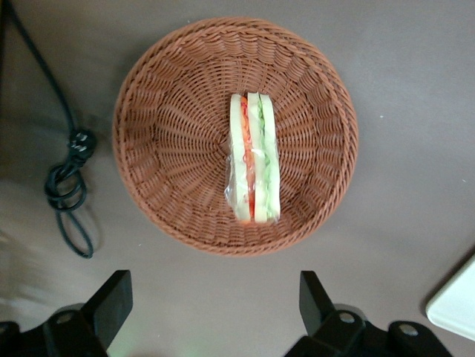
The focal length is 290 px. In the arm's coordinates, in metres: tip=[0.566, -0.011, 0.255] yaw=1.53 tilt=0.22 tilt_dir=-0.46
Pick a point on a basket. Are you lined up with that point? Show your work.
Basket: at (159, 111)
Spot straight below the gripper: (239, 182)
Offset right in the picture ≈ -0.112 m
Offset up in the picture ≈ 0.058 m
Picture right, in the arm's axes = (cos(yaw), sin(yaw)) = (cos(1.53), sin(1.53)) = (0.041, 0.999)
Picture up, in the arm's axes = (-sin(yaw), cos(yaw)) = (-0.999, 0.041)
Move = offset right * picture right + offset up * picture up = -0.112 * (0.041, 0.999) + 0.058 * (-0.999, 0.041) = (-0.063, -0.110) m
Goal = tip + move = (0.566, -0.011) + (-0.063, -0.110) = (0.503, -0.121) m
Distance to move = sqrt((-0.063)^2 + (-0.110)^2) = 0.127 m
Lined up (within 0.02 m)? 0.127 >= 0.02, so no
